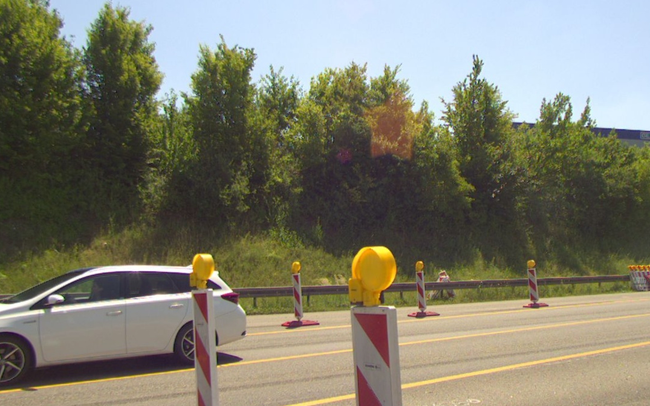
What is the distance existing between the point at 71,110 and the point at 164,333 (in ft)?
59.0

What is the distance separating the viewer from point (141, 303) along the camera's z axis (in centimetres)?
858

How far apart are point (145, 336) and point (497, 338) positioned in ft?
21.7

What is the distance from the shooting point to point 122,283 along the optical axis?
889 cm

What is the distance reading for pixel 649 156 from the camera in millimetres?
50753

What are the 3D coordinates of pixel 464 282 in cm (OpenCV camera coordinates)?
(554, 305, 2359)

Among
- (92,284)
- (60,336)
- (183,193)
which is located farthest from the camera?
(183,193)

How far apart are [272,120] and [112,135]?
8481 mm

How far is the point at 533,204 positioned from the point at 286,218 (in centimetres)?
1627

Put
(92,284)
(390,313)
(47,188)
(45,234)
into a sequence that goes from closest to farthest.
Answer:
(92,284), (390,313), (45,234), (47,188)

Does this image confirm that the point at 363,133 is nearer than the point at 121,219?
No

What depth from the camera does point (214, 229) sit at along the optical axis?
84.4 ft

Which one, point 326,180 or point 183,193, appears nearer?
point 183,193

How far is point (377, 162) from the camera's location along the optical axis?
99.9 ft

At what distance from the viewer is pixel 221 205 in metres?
26.8

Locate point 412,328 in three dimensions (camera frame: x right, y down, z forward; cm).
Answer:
(198, 272, 1334)

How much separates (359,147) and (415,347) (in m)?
21.0

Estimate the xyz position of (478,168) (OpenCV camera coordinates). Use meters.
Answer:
(8.92, -1.93, 34.85)

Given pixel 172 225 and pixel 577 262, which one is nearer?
pixel 172 225

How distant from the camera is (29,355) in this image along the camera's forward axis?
767 cm

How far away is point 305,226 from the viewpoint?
28.1 meters

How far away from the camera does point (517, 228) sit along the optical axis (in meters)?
34.8

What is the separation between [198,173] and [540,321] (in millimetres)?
17589
